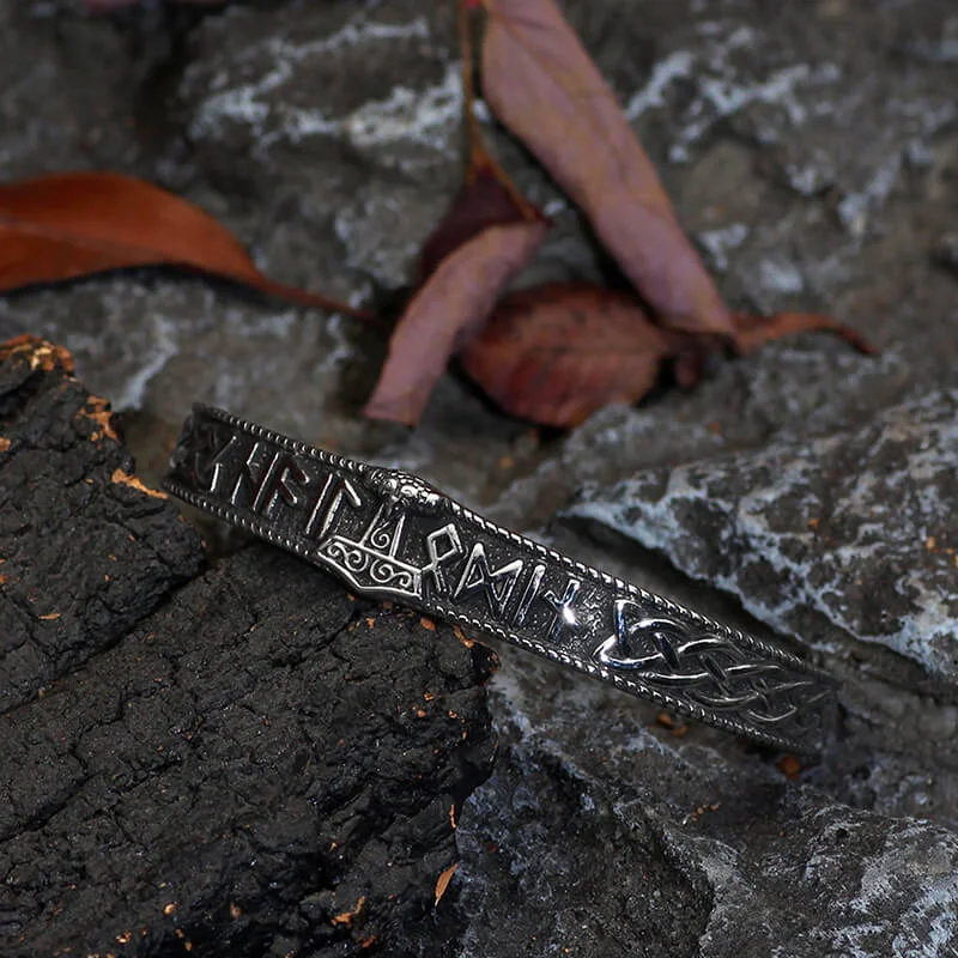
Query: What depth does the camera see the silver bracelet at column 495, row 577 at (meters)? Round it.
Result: 0.16 meters
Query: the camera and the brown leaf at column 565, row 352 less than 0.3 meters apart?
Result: yep
